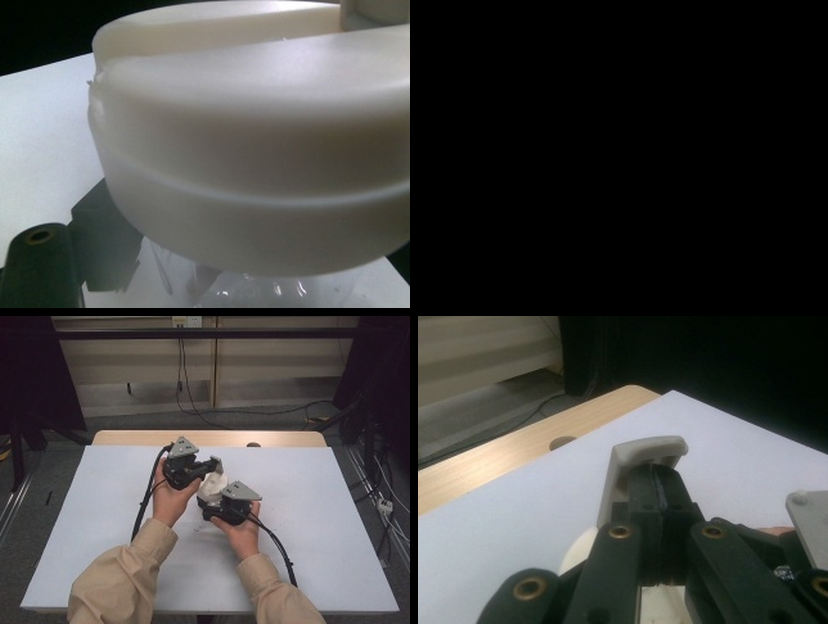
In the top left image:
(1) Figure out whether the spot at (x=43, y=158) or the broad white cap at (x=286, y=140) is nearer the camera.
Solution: the broad white cap at (x=286, y=140)
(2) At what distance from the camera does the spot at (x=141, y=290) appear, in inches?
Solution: 5.2in
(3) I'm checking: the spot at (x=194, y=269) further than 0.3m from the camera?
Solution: nope
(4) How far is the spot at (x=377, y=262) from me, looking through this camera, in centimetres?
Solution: 13.2cm
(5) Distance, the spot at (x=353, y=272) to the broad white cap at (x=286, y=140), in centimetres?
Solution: 11.8cm
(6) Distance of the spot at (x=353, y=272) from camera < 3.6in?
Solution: nope
